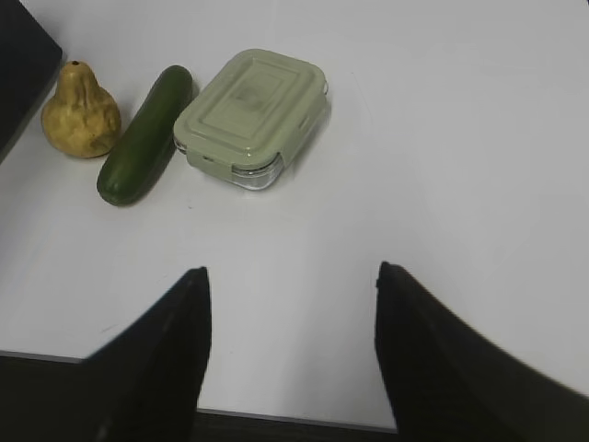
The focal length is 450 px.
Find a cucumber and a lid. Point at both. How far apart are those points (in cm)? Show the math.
Cucumber: pixel (142, 154), depth ≈ 41.1 cm
Lid: pixel (236, 124), depth ≈ 39.0 cm
Difference across the image ≈ 9.1 cm
Depth difference = 41.1 - 39.0 = 2.1 cm
Straight-line distance = sqrt(difference across the image^2 + depth difference^2) = sqrt(9.1^2 + 2.1^2) = 9.3 cm
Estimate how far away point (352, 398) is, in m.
0.319
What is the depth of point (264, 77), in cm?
42.3
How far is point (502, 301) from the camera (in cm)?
35.6
